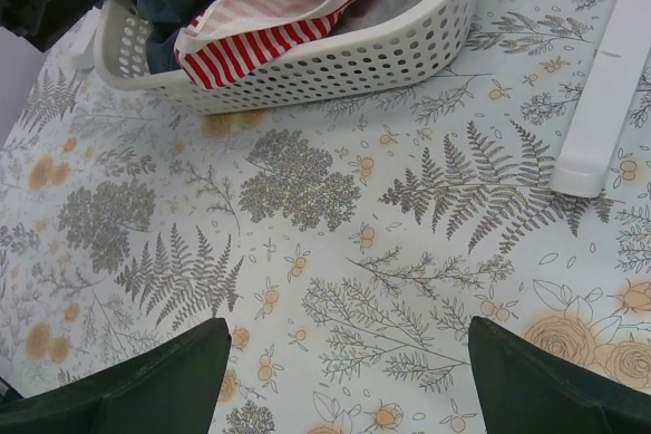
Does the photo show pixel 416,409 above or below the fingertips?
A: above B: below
B
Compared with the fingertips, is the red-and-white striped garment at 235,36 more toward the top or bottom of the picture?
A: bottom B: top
B
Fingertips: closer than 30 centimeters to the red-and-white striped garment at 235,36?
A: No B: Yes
B
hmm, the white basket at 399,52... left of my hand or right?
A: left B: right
B
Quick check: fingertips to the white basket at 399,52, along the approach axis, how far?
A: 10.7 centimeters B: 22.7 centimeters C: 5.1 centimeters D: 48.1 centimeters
B
